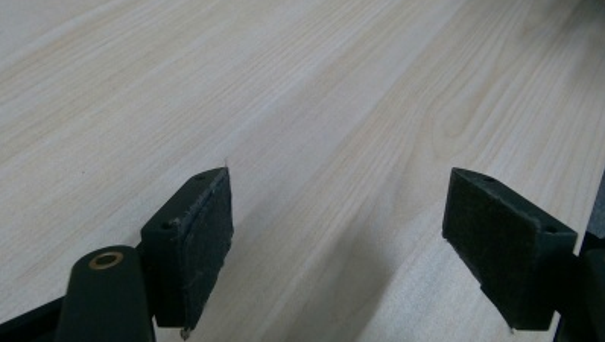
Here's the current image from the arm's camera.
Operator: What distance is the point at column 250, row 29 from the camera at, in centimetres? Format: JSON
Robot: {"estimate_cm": 15.9}
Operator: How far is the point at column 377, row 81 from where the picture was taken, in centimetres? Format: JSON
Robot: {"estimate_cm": 15.7}
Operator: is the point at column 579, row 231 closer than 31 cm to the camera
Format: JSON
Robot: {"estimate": true}
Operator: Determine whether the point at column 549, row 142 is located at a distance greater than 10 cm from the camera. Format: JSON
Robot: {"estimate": true}
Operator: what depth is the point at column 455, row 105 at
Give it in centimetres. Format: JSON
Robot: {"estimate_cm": 15.9}
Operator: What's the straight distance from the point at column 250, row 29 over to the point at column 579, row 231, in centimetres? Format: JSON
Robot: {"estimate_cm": 17.4}
